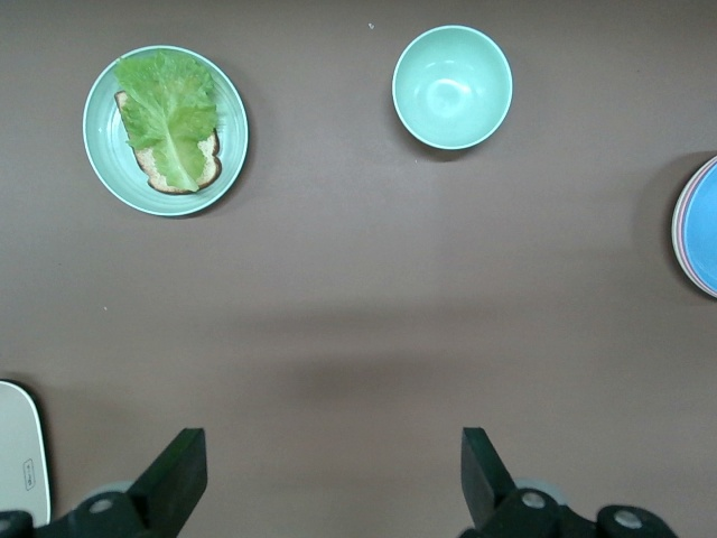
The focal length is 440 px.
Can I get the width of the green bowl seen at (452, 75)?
137 millimetres
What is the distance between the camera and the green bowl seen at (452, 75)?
527 millimetres
